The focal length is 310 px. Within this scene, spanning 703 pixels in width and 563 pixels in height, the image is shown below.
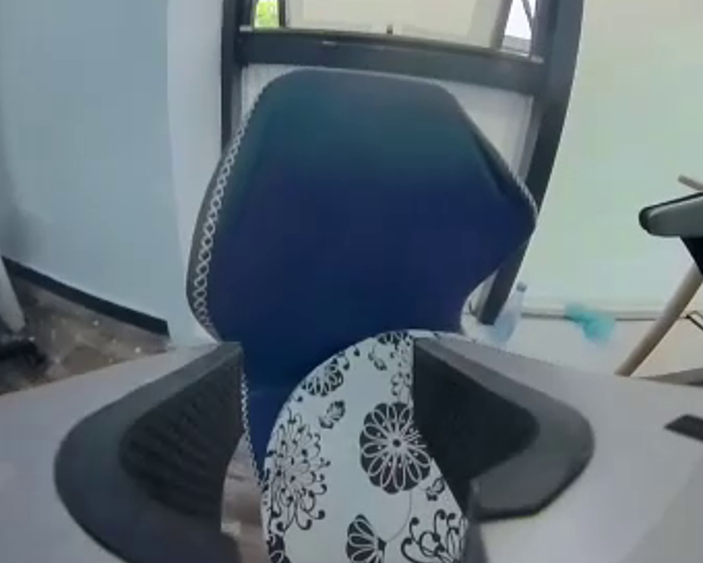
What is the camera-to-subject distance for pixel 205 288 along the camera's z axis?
12.06 inches

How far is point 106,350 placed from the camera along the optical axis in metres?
0.83

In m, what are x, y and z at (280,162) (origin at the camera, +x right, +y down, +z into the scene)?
(-0.068, -0.111, 0.274)

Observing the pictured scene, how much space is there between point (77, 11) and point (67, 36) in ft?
0.23

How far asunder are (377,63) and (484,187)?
0.52 m

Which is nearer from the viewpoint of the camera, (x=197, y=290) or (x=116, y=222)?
(x=197, y=290)

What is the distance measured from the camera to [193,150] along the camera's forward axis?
24.99 inches

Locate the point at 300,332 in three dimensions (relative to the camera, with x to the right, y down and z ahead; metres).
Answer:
(-0.060, 0.062, 0.383)

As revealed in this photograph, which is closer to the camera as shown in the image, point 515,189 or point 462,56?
point 515,189

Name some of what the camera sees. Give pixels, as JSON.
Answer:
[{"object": "cushion", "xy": [369, 532]}]

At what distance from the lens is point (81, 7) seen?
0.36 meters

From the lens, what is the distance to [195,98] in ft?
1.89

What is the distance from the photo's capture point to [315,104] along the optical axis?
273 millimetres

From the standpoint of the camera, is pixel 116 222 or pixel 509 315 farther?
pixel 509 315

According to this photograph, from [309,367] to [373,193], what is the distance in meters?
0.24

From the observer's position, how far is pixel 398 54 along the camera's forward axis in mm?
639

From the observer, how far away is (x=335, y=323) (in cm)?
39.9

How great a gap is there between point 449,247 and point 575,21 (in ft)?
2.38
